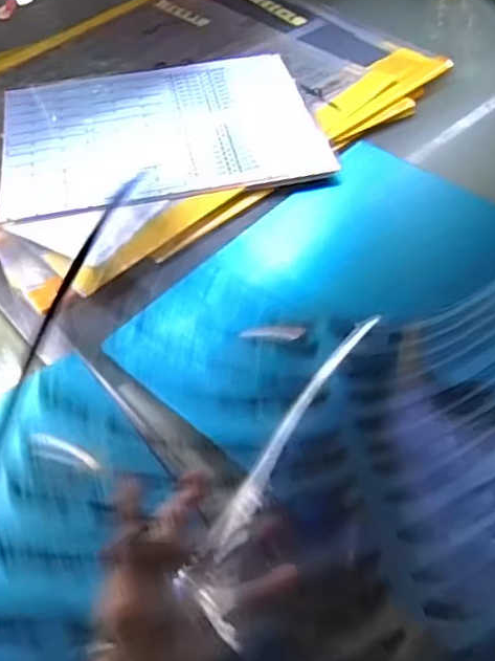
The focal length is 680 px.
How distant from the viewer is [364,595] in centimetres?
32.8

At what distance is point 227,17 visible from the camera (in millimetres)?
966

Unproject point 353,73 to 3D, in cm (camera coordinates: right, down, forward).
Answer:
(13.9, -33.7, 86.6)

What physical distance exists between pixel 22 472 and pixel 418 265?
1.342 ft

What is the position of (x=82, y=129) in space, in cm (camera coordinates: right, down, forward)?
(-20.4, -24.7, 81.9)

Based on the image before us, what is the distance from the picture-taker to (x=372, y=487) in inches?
15.90

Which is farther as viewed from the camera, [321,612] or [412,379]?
[412,379]

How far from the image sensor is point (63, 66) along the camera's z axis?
920 millimetres

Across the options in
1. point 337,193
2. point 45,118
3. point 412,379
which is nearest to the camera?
point 412,379

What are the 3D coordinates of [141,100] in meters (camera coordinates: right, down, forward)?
(-0.136, -0.296, 0.853)

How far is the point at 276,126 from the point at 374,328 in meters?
0.329

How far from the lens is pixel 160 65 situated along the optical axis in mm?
908

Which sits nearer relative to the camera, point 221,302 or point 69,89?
point 221,302

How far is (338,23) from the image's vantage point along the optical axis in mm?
951

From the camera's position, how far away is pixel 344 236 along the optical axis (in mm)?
707

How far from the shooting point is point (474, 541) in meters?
0.314

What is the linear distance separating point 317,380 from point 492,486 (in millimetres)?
210

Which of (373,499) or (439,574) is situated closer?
(439,574)

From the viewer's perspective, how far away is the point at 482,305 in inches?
21.75

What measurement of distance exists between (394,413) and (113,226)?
14.46 inches

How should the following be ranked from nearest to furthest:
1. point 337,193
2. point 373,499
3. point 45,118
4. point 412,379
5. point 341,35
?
point 373,499
point 412,379
point 337,193
point 45,118
point 341,35

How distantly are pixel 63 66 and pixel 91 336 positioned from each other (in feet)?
1.592

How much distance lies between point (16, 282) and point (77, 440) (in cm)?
29.8
